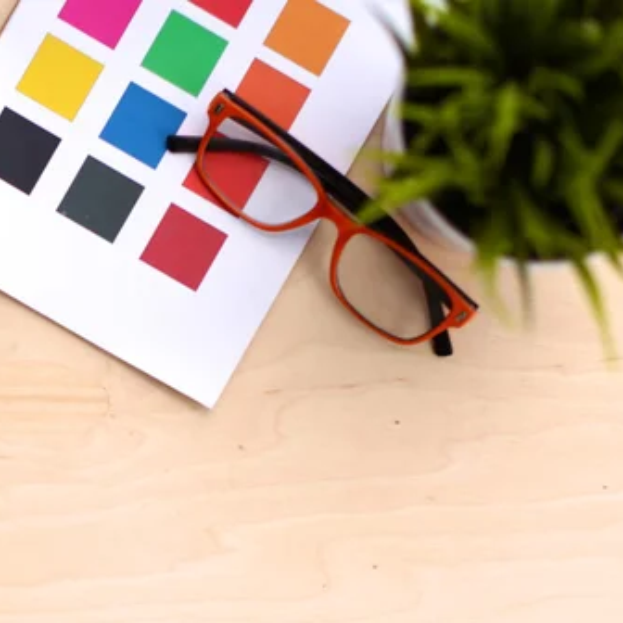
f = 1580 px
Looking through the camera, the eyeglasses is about 730 mm away.
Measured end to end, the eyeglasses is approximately 155 mm.
